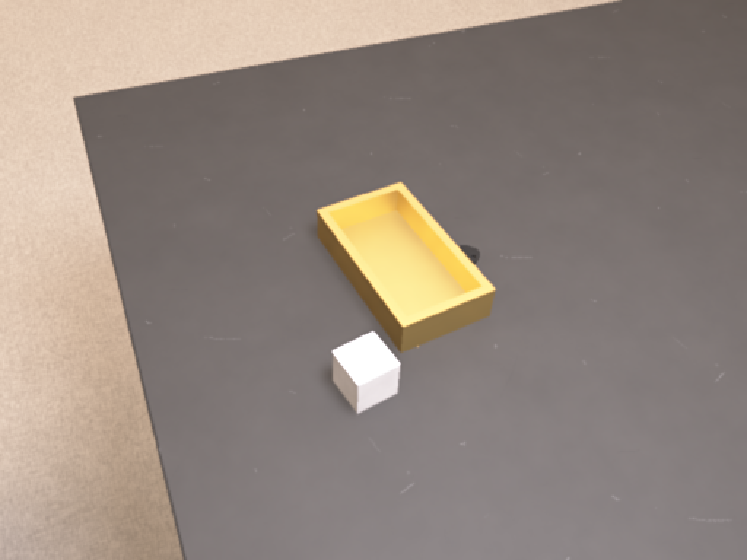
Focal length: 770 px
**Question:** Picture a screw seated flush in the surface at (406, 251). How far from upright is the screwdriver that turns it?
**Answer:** Around 0°.

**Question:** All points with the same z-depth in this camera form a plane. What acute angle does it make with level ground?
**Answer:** Around 44°.

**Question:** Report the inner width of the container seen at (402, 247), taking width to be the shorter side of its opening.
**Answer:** Around 7.5 cm.

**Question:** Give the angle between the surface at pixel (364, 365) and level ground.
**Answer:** Around 0°.

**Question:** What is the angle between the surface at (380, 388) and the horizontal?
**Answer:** Around 90°.

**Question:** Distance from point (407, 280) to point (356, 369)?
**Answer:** Around 13.5 cm.

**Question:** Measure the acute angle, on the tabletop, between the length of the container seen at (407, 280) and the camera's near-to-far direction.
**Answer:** Around 31°.

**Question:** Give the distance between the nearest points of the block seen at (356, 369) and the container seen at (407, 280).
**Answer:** Around 2.5 cm.

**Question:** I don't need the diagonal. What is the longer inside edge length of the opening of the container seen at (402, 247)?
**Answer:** Around 14.4 cm.

